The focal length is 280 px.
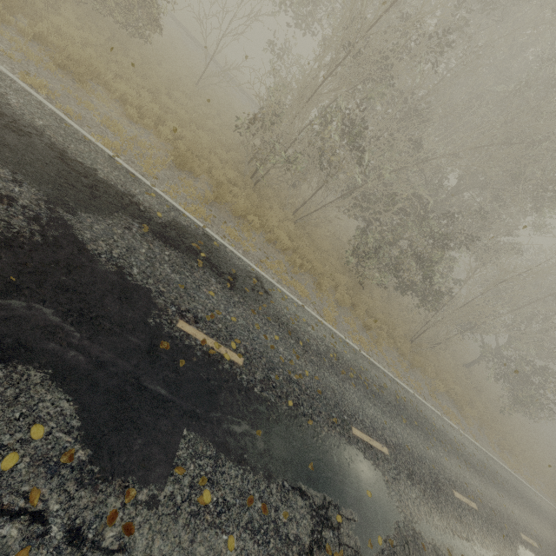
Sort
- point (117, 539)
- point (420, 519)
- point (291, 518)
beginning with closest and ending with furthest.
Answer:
1. point (117, 539)
2. point (291, 518)
3. point (420, 519)

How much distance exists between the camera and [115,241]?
514cm

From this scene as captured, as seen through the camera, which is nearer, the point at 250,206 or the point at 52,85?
the point at 52,85

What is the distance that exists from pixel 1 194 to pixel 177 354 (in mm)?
3545

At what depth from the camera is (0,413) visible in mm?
2812

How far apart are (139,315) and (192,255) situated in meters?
2.33

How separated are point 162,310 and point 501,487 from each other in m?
16.3

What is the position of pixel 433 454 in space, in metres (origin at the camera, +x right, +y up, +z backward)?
(5.19, -5.89, -9.26)

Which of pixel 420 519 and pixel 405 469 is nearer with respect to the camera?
pixel 420 519

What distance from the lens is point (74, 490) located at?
9.40 ft

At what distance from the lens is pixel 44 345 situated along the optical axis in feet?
11.1

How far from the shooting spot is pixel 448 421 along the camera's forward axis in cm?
1273

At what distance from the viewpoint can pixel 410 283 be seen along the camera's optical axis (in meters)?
16.5

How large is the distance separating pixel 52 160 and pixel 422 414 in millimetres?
13661

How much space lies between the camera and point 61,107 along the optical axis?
669 centimetres

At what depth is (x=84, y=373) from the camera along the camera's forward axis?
352 cm

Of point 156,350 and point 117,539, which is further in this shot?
point 156,350

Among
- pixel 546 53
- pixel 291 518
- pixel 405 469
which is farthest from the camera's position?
pixel 546 53

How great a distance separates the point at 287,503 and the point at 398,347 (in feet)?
39.4

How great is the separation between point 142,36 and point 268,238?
33.2 feet

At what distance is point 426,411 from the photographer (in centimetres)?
1138

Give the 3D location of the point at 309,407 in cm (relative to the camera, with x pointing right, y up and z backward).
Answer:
(71, -289, -618)
